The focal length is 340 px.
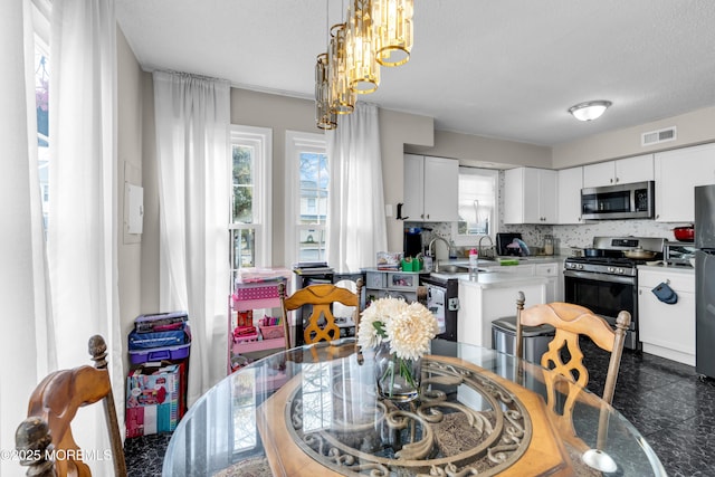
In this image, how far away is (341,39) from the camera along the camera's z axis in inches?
51.0

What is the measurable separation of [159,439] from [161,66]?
2.68m

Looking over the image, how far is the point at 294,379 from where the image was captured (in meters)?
1.40

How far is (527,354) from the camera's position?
2344 millimetres

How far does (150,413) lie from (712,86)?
518 centimetres

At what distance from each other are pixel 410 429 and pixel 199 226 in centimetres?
233

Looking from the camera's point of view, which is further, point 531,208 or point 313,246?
point 531,208

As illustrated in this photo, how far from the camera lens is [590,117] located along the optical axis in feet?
10.9

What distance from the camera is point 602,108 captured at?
10.7 ft

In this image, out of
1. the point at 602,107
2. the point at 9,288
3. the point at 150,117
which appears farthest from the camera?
the point at 602,107

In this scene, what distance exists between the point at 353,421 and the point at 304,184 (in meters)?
2.54

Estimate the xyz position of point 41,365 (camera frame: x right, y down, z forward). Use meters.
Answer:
(-0.99, 0.40, 1.07)

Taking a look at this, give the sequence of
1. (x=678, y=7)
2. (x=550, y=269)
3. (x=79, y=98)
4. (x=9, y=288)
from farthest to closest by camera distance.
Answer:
1. (x=550, y=269)
2. (x=678, y=7)
3. (x=79, y=98)
4. (x=9, y=288)

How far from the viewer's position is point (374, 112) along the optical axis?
11.1ft

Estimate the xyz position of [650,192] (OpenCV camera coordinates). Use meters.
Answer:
(3.42, -0.53, 3.96)

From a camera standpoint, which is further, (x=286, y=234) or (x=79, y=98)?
(x=286, y=234)

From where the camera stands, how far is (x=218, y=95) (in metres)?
2.85

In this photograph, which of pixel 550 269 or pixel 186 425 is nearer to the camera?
pixel 186 425

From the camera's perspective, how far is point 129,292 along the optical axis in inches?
92.2

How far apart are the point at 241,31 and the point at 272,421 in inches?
89.2

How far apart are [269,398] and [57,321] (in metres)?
0.99

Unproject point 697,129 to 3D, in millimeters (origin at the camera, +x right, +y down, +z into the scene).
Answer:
(3537, -1138, 3533)

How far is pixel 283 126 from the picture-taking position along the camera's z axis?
3.16m
